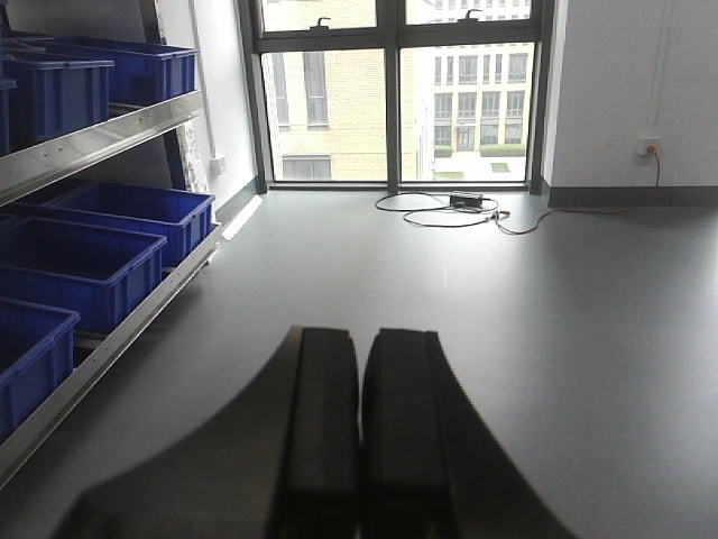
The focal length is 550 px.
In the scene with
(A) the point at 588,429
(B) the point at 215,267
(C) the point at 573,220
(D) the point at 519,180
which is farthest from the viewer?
(D) the point at 519,180

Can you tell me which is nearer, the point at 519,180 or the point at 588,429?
the point at 588,429

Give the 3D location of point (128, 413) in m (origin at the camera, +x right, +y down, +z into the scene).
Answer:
(-0.591, 0.461, 1.517)

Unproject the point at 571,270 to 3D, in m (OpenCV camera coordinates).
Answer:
(0.872, 0.099, 2.151)

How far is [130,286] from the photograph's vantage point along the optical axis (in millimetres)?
1593

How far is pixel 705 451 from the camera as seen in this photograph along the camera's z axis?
1.26 metres

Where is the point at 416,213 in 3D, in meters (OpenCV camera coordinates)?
(0.368, -0.158, 2.866)

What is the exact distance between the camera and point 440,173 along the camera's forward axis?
3196mm

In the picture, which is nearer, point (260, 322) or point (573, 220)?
point (260, 322)

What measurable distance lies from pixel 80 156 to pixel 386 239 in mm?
1440

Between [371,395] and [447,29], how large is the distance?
306.6cm

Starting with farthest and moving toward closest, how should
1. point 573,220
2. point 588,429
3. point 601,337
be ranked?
point 573,220
point 601,337
point 588,429

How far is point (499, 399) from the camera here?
1476 millimetres

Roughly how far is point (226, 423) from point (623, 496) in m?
1.33

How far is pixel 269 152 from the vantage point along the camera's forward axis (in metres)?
3.31

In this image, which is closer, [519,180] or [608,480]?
[608,480]

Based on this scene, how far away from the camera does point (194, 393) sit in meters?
1.58

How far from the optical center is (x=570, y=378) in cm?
153.9

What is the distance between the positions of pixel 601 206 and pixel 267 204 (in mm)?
1773

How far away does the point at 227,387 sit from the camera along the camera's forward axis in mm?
1597

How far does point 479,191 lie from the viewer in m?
3.13

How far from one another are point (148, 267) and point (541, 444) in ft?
3.90

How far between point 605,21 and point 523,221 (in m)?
0.96
